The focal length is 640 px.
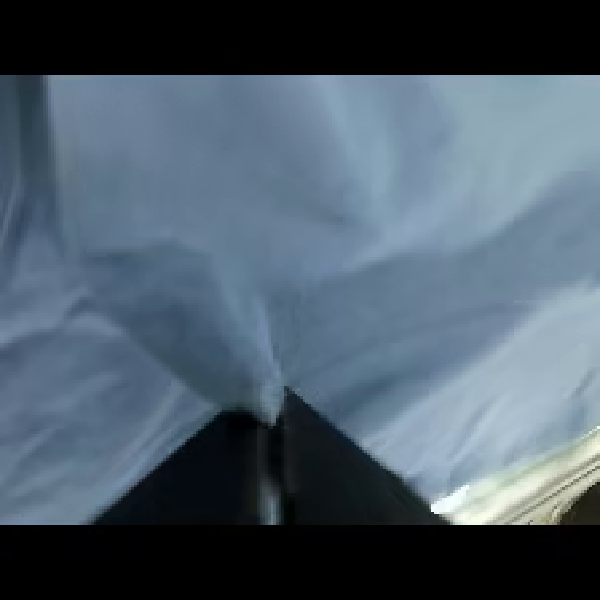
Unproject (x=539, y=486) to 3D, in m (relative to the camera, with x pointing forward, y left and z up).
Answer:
(0.628, -0.254, -0.172)

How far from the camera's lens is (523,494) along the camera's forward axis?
0.61 m

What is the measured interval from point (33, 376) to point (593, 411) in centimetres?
54.3

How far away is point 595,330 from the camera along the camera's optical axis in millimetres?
485

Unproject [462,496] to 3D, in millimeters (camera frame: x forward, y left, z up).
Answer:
(519, -147, -151)

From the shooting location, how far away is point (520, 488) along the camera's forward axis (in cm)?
59.5

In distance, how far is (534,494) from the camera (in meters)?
0.63

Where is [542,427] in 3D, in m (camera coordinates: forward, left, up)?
(0.538, -0.220, -0.098)

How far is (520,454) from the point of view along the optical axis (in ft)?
1.79

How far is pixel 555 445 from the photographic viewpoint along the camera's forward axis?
1.933ft

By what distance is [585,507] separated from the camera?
68.4 cm

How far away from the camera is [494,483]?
0.55 meters

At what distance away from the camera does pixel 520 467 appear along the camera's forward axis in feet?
1.85
